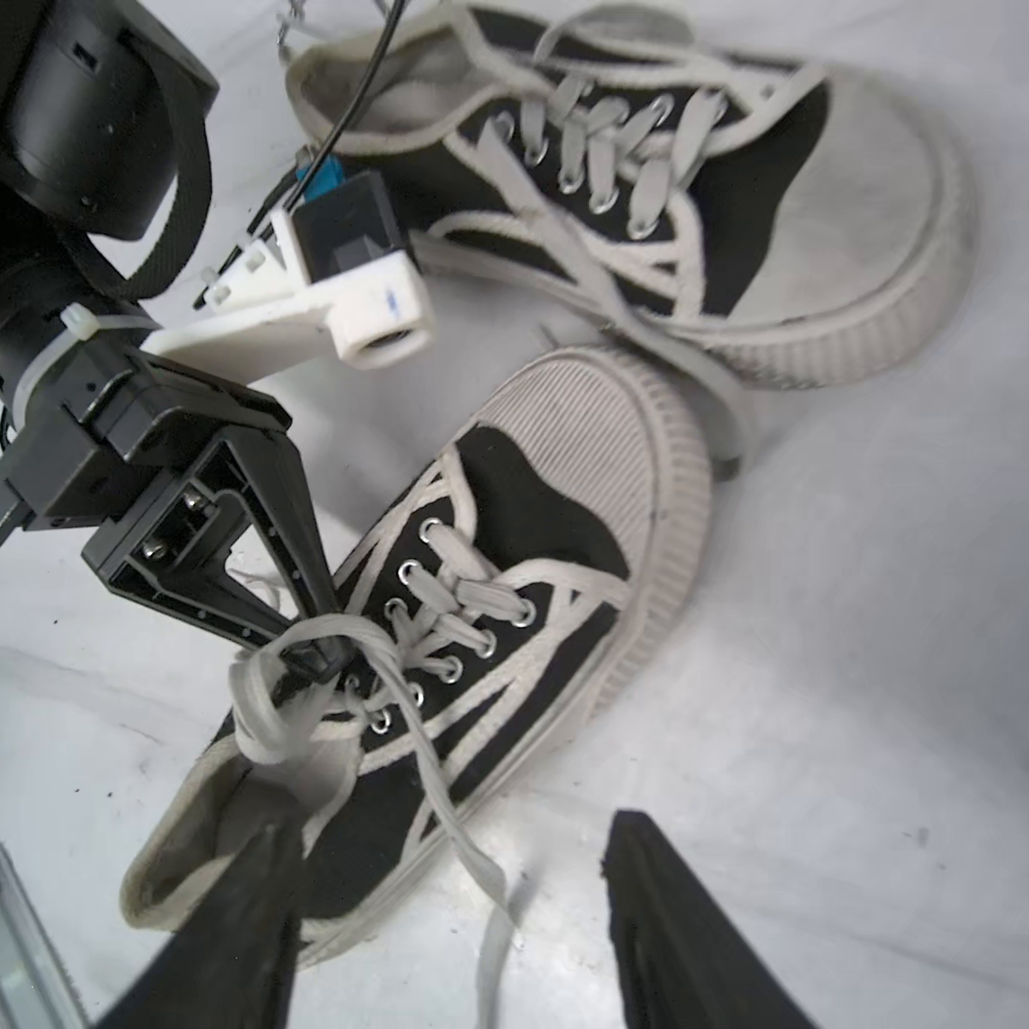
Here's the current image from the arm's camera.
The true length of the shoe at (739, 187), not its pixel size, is 21 cm.
